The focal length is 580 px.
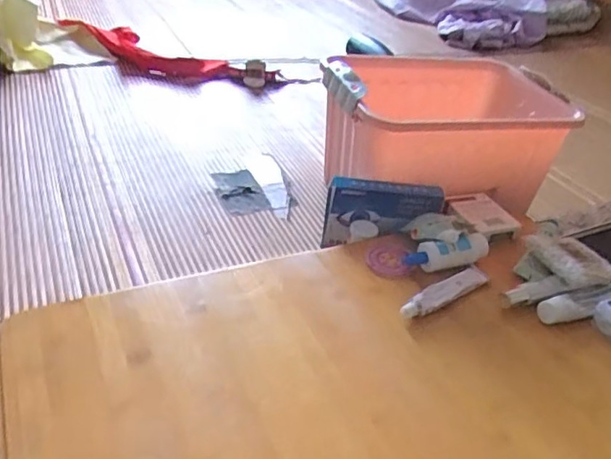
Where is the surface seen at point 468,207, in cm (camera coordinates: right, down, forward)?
(19.6, -2.7, 68.5)

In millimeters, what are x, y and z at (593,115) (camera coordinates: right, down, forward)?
(566, -224, 1097)

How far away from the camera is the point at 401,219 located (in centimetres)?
67.1

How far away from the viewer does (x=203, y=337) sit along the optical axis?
1.663 feet

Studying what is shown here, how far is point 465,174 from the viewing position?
2.315 ft

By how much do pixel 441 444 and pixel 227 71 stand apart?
0.921m

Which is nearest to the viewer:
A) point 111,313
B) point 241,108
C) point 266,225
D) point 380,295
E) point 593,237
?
point 111,313

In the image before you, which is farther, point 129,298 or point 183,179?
point 183,179

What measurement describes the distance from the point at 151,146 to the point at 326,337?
1.658 ft

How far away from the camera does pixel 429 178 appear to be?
709mm

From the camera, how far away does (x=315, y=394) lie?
18.06 inches

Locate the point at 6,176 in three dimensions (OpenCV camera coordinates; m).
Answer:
(-0.402, -0.072, 0.800)

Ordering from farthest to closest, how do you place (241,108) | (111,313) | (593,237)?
(241,108) > (593,237) > (111,313)

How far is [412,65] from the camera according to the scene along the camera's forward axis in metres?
0.791

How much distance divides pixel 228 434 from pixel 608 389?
1.045 feet

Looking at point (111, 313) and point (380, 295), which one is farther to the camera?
point (380, 295)

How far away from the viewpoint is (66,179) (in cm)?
81.7

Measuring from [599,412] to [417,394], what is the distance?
0.150 meters

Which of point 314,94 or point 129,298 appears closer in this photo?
point 129,298

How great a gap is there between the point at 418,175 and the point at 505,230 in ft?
0.402

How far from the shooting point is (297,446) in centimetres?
41.8

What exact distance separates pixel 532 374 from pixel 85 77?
3.204 feet

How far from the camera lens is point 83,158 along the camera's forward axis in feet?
2.778
